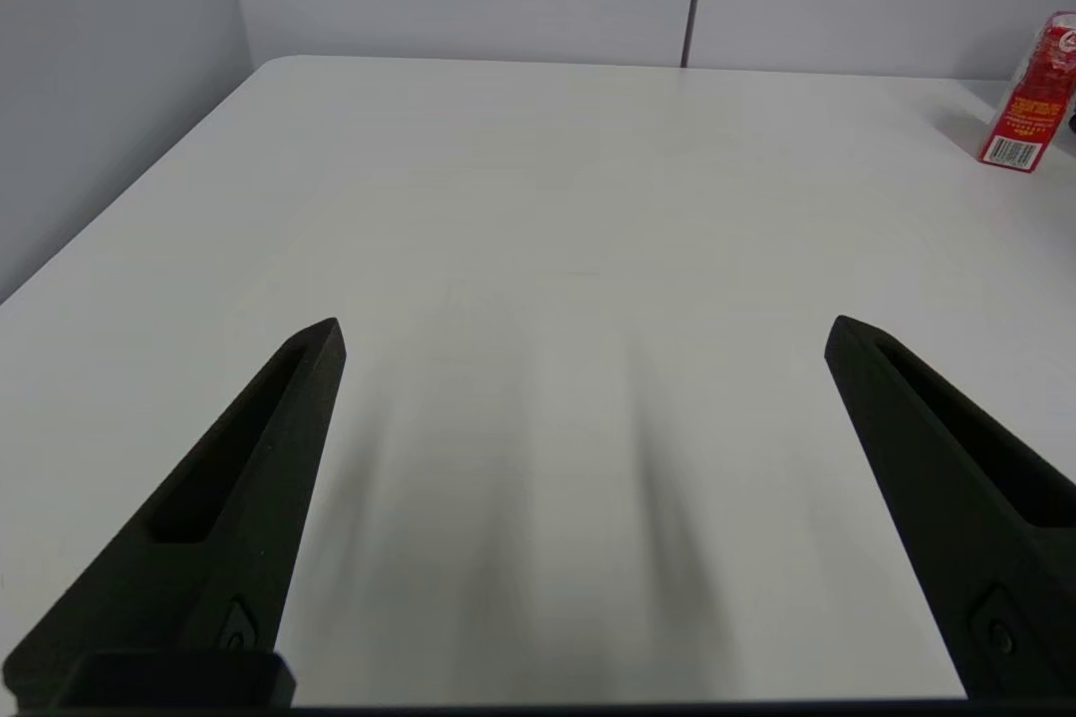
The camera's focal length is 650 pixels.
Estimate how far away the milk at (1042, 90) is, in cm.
38.8
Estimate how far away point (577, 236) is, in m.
0.36
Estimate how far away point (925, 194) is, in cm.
40.9
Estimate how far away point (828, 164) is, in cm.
43.8
